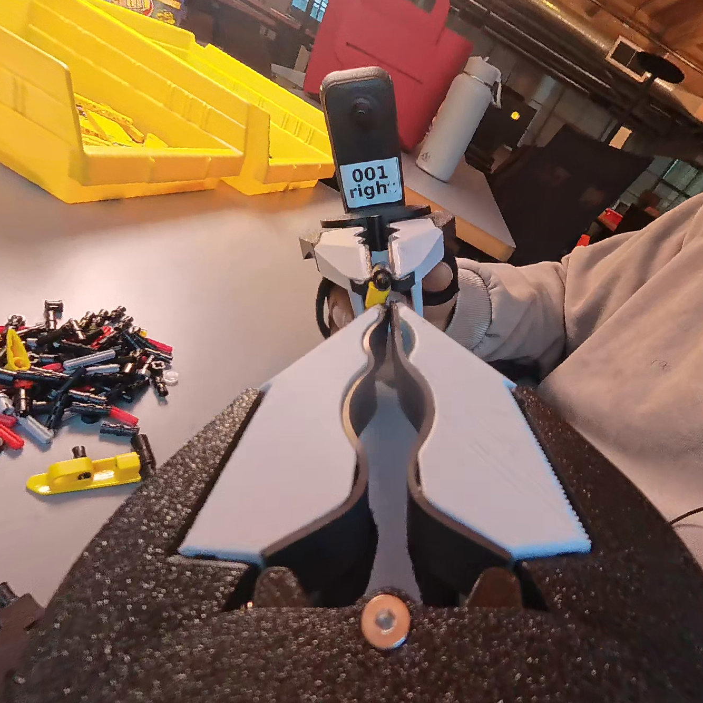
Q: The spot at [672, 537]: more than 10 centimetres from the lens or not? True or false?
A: false
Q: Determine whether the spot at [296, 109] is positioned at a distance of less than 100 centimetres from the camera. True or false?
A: true
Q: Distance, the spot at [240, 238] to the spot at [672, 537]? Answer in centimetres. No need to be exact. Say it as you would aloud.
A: forty-four centimetres
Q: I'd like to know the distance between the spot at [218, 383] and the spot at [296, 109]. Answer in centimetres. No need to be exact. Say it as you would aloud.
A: fifty-five centimetres
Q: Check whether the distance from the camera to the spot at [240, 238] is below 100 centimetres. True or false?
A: true
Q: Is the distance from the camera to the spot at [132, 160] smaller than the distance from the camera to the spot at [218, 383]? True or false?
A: false
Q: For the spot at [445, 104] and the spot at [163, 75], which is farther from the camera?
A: the spot at [445, 104]
